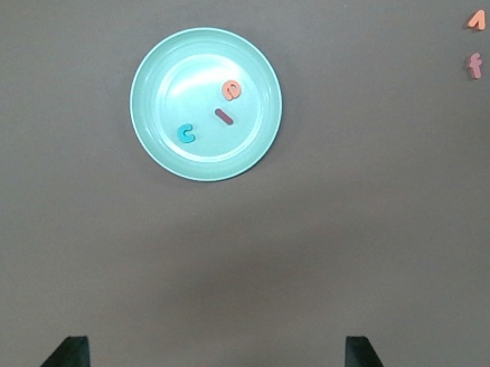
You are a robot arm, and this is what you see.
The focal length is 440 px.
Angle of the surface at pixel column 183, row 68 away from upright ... 85 degrees
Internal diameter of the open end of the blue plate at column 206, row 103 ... 0.186 m
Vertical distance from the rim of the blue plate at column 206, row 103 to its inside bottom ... 0.019 m
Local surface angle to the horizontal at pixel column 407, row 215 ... 0 degrees
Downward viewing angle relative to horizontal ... 81 degrees
